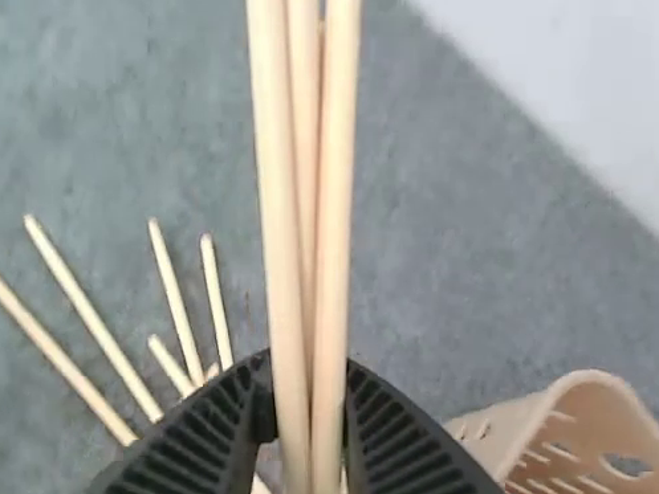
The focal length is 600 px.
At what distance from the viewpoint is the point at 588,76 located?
34.4cm

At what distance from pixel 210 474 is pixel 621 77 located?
1.067 ft

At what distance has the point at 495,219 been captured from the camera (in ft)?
1.154

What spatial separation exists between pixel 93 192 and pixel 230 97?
0.090 meters

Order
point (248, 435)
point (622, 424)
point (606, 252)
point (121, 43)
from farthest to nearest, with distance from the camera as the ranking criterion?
1. point (606, 252)
2. point (121, 43)
3. point (622, 424)
4. point (248, 435)

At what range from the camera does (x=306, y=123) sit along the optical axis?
0.105 m

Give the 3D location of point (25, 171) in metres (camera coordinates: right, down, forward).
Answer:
(-0.145, -0.036, 0.294)

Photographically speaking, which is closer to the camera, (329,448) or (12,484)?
(329,448)

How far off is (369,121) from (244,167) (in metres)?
0.081

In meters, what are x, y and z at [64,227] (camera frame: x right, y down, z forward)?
(-0.126, -0.009, 0.290)

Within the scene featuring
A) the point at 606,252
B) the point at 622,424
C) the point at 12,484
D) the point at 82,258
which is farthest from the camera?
the point at 606,252

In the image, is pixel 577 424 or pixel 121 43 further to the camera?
pixel 121 43

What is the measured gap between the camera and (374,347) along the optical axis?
305 mm

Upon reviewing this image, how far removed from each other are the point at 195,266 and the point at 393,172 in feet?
0.410

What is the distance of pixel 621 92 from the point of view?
1.104 feet

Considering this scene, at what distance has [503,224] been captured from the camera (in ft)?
1.153

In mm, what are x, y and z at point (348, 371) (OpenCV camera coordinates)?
(4, 26, 122)

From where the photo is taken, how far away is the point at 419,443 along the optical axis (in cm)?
9.9

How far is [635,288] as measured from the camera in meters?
0.359

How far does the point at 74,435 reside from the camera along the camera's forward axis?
10.20 inches

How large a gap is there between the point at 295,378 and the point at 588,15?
0.296m

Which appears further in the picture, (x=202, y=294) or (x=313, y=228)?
(x=202, y=294)
